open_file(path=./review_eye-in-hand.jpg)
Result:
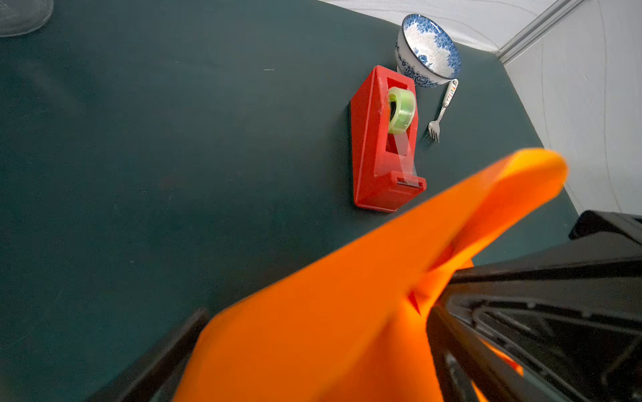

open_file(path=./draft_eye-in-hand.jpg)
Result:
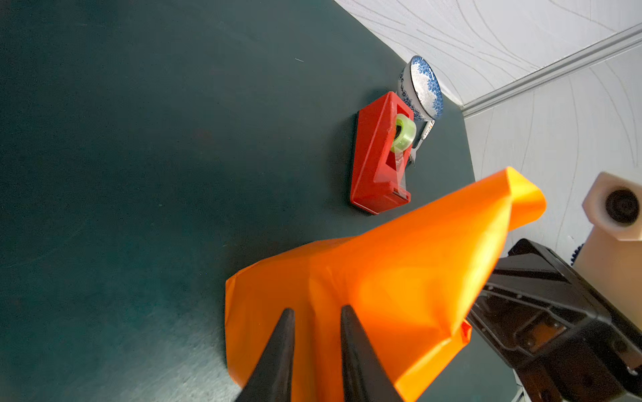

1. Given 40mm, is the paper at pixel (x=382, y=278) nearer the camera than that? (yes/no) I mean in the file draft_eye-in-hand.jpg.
no
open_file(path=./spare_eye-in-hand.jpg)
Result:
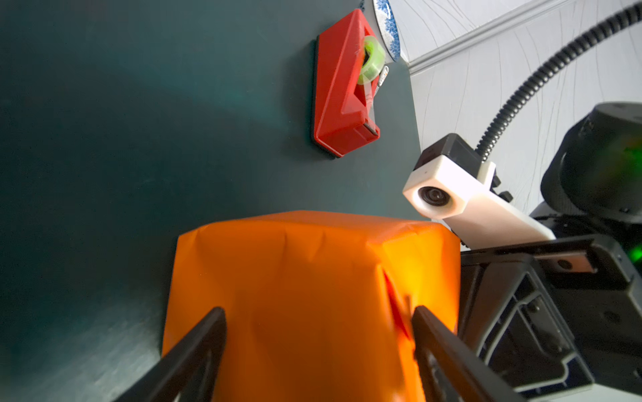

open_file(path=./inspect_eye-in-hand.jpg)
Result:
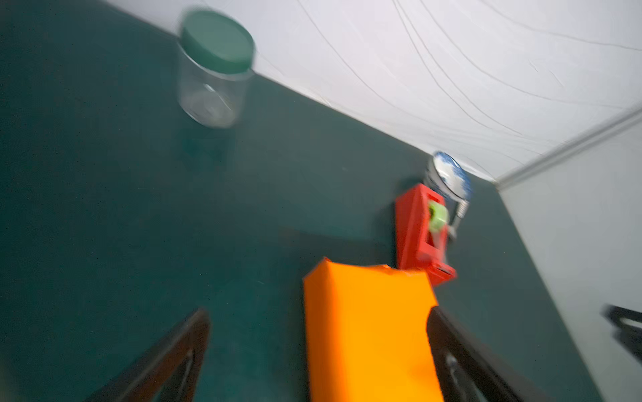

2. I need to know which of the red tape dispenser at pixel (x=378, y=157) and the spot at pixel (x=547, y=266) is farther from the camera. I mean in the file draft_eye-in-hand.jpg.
red tape dispenser at pixel (x=378, y=157)
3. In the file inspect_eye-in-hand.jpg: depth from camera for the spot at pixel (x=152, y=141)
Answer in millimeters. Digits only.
277
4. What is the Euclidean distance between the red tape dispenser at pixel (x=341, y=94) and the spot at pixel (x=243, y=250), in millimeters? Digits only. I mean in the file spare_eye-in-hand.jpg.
210
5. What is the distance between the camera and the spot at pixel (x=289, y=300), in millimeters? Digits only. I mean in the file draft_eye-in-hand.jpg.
122
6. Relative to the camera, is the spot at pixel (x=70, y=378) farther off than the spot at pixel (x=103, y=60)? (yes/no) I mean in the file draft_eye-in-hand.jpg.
no
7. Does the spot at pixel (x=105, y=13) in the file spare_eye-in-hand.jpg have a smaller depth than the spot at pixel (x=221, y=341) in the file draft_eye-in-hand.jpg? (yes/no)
yes
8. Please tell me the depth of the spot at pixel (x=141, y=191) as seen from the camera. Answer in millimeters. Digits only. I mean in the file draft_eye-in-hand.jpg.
180
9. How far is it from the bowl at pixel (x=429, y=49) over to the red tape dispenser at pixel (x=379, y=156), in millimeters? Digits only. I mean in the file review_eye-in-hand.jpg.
268
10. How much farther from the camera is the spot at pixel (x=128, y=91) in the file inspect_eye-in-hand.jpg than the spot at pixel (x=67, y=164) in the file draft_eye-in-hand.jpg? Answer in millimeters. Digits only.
135
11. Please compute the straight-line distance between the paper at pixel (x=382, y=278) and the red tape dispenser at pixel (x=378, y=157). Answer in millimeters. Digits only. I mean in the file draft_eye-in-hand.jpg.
229
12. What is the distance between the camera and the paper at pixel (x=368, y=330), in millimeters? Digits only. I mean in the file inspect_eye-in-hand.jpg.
208
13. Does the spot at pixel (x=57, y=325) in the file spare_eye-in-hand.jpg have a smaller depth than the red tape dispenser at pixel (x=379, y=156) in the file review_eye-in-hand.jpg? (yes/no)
yes
